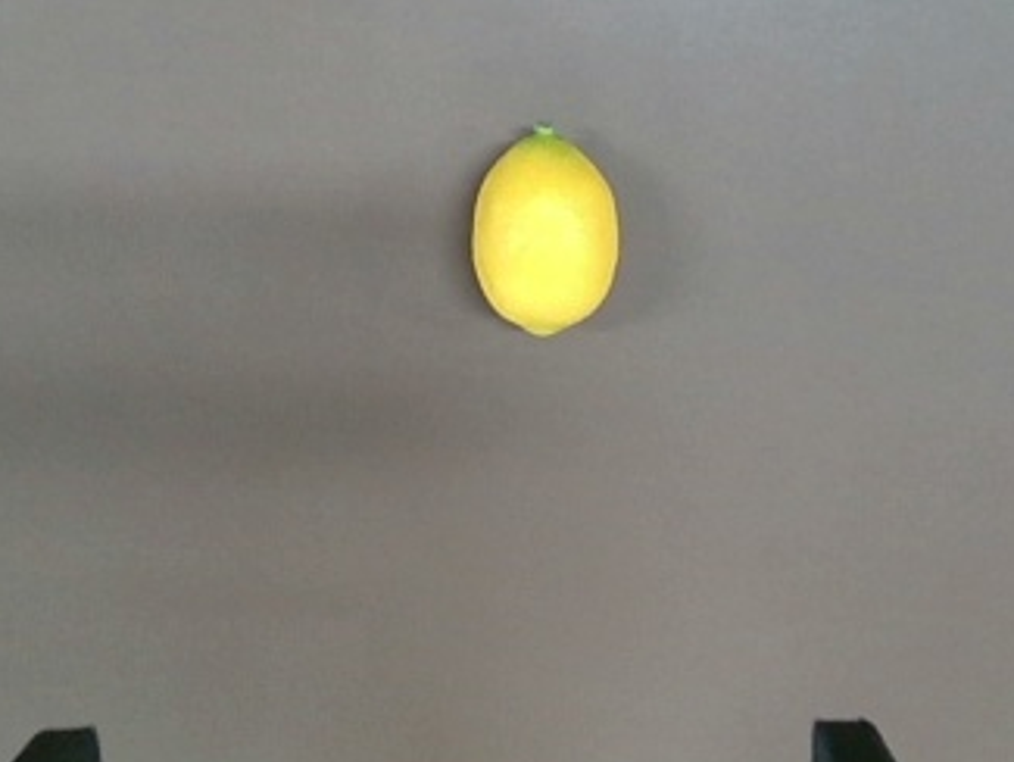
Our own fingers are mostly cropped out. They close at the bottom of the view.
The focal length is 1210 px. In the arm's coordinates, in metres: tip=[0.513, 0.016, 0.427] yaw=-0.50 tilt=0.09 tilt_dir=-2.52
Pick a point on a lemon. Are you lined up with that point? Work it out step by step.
Lemon: pixel (544, 220)
Spot straight below the gripper: (538, 284)
Offset right in the picture ~ 0.003 m
Offset up in the picture ~ 0.027 m
Picture right, in the arm's axes = (cos(yaw), sin(yaw)) = (cos(-0.50), sin(-0.50)) = (0.878, -0.479)
Picture up, in the arm's axes = (-sin(yaw), cos(yaw)) = (0.479, 0.878)
Move = offset right * picture right + offset up * picture up = 0.003 * (0.878, -0.479) + 0.027 * (0.479, 0.878) = (0.016, 0.022) m
Target = tip + move = (0.513, 0.016) + (0.016, 0.022) = (0.529, 0.038) m
Length of the move = sqrt(0.016**2 + 0.022**2) = 0.027 m
Lined up (within 0.02 m)? 0.027 >= 0.02, so no
